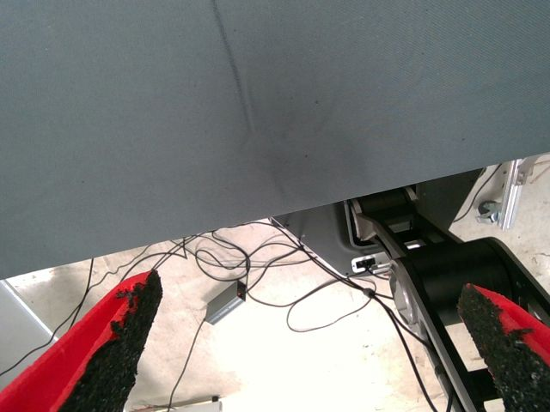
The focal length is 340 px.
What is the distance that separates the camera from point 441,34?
201mm

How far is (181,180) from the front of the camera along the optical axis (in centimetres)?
23.6

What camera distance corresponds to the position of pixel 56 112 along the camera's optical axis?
206 mm

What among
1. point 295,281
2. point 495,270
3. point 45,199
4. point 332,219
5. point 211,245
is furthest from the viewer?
point 295,281

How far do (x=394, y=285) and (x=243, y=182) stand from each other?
1.440 ft

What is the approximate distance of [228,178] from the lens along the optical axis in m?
0.238

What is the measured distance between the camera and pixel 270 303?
1.441 meters

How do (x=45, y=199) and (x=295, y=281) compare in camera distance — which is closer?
(x=45, y=199)

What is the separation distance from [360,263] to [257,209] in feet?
2.606

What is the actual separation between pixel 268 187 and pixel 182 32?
11.2 centimetres

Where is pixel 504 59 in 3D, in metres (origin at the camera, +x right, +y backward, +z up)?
(0.143, -0.211, 0.096)

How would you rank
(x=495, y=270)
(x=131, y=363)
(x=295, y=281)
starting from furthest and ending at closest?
(x=295, y=281) → (x=495, y=270) → (x=131, y=363)

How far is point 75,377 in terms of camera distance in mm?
61

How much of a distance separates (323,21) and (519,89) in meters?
0.142

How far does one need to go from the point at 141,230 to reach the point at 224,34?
15.2cm

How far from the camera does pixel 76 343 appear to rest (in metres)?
0.068

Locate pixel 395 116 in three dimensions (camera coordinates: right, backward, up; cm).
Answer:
(7.8, -22.5, 6.3)

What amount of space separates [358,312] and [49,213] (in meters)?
1.454

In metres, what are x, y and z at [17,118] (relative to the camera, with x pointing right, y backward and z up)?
(-0.164, -0.206, 0.057)

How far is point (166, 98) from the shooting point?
20.7 cm

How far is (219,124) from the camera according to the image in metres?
0.218

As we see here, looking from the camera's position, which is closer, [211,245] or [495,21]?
[495,21]

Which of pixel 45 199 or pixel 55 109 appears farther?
pixel 45 199
